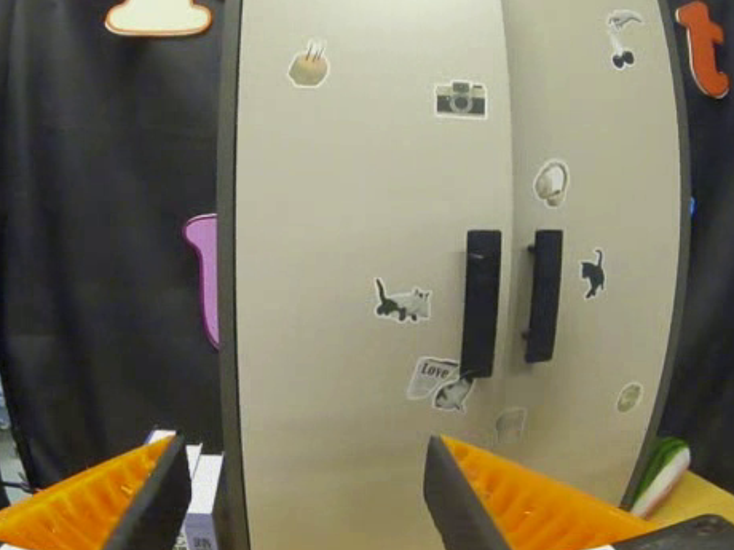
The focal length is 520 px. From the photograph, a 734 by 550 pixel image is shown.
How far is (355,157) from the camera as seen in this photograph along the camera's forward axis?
44.4 centimetres

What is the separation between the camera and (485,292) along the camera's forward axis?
0.455 m

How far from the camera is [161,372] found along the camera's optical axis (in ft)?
2.707

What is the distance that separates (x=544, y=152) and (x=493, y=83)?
0.302ft

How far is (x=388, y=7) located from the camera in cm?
42.6

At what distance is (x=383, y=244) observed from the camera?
46.1 cm

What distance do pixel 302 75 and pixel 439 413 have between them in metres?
0.394

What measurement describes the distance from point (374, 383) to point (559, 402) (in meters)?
0.211

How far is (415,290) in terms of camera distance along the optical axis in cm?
47.3

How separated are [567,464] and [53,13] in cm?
109.2

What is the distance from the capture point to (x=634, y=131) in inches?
19.20

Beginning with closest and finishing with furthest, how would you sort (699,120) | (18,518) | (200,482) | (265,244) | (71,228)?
(18,518)
(265,244)
(200,482)
(71,228)
(699,120)

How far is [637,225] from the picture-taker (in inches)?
19.78

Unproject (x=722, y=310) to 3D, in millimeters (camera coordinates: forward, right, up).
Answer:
(1006, 850, -121)

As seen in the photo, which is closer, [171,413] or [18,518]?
[18,518]

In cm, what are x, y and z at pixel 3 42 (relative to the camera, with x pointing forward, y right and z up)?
(58.7, -58.2, 41.5)

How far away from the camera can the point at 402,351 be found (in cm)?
48.2

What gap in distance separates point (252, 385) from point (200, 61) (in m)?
0.596

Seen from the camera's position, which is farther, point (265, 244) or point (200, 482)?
point (200, 482)

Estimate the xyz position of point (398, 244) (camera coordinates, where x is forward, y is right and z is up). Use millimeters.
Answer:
(463, 29, 31)

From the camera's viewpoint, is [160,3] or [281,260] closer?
[281,260]

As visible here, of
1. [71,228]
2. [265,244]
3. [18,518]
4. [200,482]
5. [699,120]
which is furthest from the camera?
[699,120]

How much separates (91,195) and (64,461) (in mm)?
561
